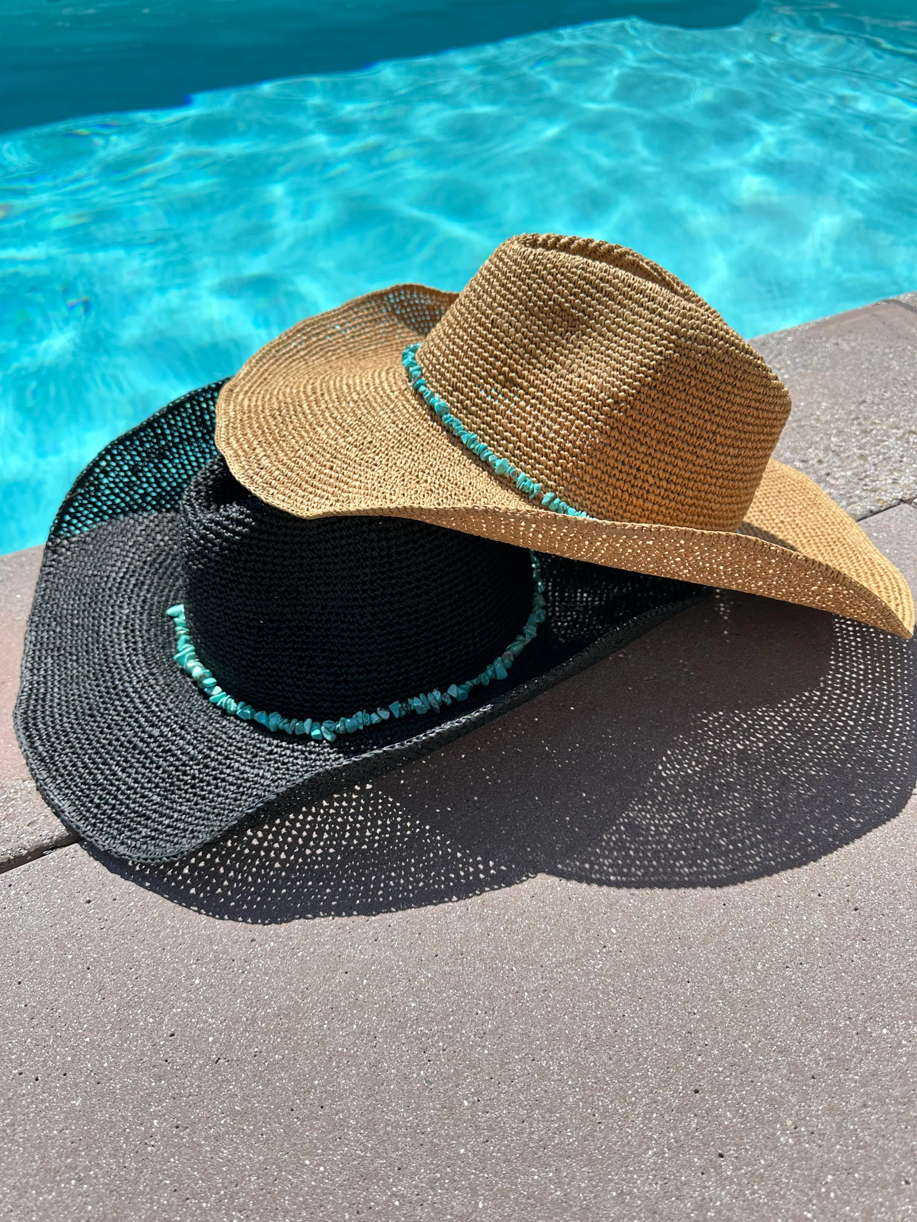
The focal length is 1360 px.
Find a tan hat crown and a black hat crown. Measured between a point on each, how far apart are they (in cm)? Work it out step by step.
Tan hat crown: pixel (609, 382), depth ≈ 66.6 cm
Black hat crown: pixel (340, 601), depth ≈ 69.7 cm
Offset in the image plane ≈ 17.2 cm
Depth offset = 69.7 - 66.6 = 3.1 cm
Straight-line distance = √(offset in the image plane² + depth offset²) = √(17.2² + 3.1²) = 17.5 cm
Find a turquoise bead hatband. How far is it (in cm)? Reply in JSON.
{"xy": [360, 716], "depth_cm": 71.6}
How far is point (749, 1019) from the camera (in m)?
0.630
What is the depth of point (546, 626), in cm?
77.6
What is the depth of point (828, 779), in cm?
72.5
